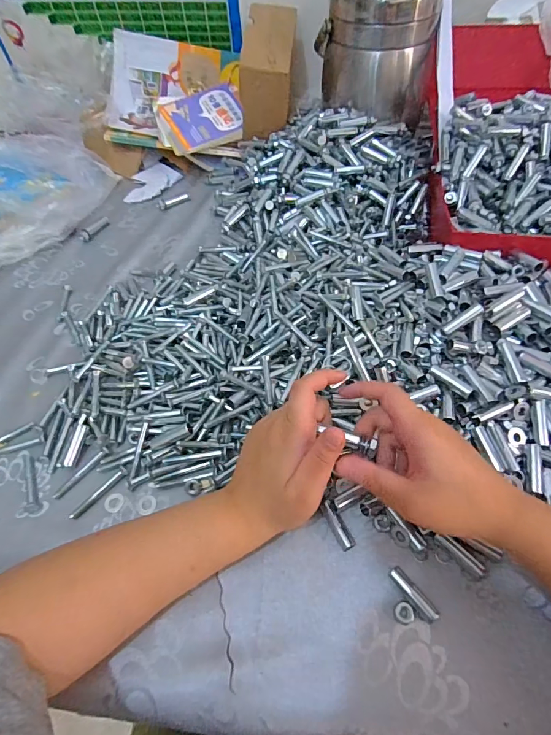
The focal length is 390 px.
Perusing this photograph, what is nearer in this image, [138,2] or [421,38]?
[421,38]

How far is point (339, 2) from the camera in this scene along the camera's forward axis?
19.84 inches

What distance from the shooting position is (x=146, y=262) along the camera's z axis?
538mm

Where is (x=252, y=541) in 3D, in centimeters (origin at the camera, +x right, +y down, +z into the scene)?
(-1.6, 12.4, 28.4)

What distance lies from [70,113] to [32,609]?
78.9 cm

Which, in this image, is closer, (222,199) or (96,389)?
(96,389)

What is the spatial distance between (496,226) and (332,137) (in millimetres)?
266

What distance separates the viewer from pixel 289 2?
2.082ft

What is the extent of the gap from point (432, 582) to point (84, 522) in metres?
0.28

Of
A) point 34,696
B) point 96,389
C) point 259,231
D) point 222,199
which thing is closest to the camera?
point 34,696

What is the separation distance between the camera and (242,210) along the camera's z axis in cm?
55.7

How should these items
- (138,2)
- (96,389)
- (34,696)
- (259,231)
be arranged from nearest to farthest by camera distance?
(34,696)
(96,389)
(259,231)
(138,2)

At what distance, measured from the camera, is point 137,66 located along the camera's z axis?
66.5cm

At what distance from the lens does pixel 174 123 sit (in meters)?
0.61

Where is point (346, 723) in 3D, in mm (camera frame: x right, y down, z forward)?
(46, 226, 255)

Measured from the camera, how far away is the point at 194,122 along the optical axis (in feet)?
2.02

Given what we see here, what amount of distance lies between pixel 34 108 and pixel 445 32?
638 mm

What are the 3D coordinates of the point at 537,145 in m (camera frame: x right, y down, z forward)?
(0.309, -0.262, 0.449)

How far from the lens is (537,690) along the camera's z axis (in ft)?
0.85

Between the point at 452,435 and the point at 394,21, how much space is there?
55.8 centimetres

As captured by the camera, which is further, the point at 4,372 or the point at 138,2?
the point at 138,2

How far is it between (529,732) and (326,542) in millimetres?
162

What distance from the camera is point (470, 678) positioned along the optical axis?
0.863ft
